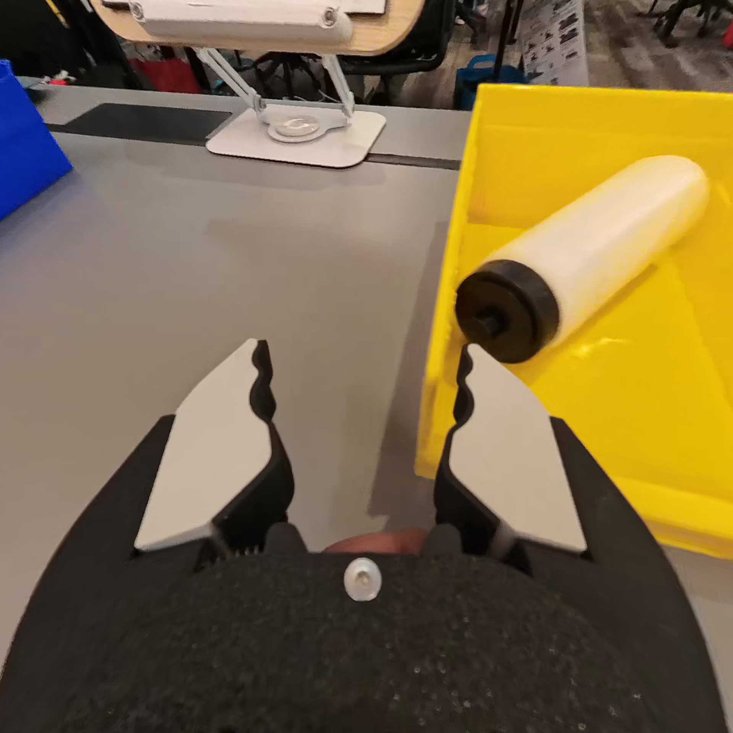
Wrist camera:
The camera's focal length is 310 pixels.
Tell me the distance between the camera and the surface at column 524, row 124. From the viewpoint of this photo, the surface at column 524, row 124 is 10.0 inches away.
How far away does the surface at column 89, row 517 sit from the point where this was shot? From the viewpoint of this photo, the surface at column 89, row 517 is 2.4 inches away.
How much further away from here is the surface at column 590, row 27 than the surface at column 274, row 14? Measured from the camera, the surface at column 590, row 27 sits behind the surface at column 274, row 14 by 105.7 inches.
What's the range from the camera to the surface at column 27, row 420? From where the picture was taken, the surface at column 27, row 420 is about 8.4 inches away.
